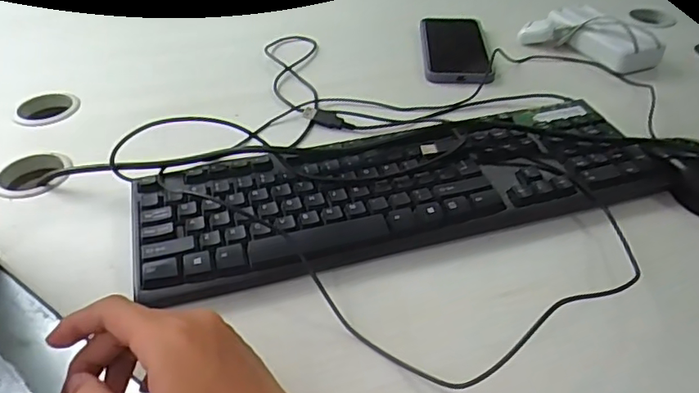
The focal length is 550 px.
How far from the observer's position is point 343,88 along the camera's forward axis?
0.646m

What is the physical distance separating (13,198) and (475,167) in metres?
0.410

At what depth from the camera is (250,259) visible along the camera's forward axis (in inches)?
15.93

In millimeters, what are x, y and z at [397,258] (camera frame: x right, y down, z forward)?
(37, 48, 426)

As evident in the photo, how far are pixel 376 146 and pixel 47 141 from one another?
0.338 m

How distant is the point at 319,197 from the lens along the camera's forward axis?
0.450 meters

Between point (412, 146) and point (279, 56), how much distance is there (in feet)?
0.885

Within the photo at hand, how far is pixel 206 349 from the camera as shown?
274mm

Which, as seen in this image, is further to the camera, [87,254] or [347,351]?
[87,254]

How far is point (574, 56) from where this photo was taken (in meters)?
0.695

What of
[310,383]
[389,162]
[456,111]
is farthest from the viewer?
[456,111]

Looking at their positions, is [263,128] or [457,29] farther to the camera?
[457,29]

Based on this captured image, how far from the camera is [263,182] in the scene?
0.462 metres

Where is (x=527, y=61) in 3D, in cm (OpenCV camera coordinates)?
(22.2, -16.8, 69.1)

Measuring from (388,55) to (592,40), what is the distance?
0.811 feet

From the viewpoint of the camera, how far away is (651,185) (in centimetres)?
47.9

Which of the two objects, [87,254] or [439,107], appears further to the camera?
[439,107]

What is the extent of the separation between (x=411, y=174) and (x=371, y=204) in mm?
50

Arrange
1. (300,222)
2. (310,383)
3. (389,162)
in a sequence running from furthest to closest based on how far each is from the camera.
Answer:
(389,162) → (300,222) → (310,383)

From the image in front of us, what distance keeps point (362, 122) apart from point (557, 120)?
189 mm

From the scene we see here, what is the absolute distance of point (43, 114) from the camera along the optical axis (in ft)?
1.958

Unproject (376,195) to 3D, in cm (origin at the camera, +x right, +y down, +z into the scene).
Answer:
(2.2, -0.1, 45.2)

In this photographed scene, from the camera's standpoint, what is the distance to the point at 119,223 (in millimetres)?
468
